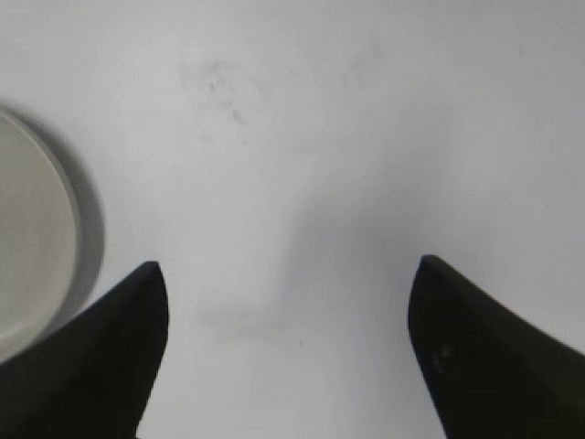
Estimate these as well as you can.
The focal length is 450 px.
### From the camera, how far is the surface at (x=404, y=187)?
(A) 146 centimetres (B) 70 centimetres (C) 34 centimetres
C

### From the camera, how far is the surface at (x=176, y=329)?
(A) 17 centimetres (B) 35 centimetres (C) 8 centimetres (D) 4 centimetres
B

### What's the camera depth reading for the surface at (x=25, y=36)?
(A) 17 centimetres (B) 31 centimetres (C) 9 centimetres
B

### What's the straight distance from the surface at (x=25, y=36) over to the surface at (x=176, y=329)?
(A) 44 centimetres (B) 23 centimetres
B

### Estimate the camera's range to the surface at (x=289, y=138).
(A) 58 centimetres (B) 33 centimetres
B

